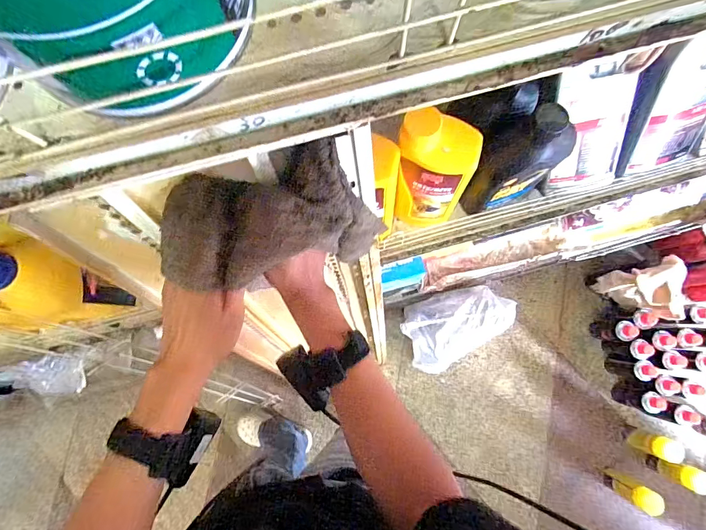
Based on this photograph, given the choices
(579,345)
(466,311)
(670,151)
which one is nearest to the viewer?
(670,151)

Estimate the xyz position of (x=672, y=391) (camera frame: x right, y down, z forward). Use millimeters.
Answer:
(1040, 411, 1263)

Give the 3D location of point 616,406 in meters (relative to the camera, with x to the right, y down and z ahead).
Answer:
(0.926, 0.498, 1.362)

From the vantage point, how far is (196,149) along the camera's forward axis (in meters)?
0.254

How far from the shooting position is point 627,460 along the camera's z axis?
1.351 meters

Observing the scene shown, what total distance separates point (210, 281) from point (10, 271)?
0.240 m

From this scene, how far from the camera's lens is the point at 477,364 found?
1.438 meters

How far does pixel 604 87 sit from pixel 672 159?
19.7 cm

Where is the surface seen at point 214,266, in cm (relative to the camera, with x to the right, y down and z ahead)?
(-12.8, 0.1, 35.9)

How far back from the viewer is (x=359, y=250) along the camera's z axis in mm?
485

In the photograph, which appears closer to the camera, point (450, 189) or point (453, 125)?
point (453, 125)

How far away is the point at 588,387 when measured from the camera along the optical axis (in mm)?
1412

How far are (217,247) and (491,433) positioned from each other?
1.398 metres

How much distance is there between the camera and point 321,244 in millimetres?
364

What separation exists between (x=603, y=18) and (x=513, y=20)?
0.178 feet

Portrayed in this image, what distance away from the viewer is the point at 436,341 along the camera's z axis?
118.1 centimetres

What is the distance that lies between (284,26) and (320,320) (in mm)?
260

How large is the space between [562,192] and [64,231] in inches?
26.05

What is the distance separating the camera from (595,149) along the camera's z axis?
0.592 metres

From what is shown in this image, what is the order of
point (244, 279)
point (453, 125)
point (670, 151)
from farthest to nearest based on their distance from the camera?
1. point (670, 151)
2. point (453, 125)
3. point (244, 279)

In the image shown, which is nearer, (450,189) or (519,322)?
(450,189)

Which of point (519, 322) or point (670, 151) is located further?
point (519, 322)

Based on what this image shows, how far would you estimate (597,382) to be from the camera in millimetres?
1403
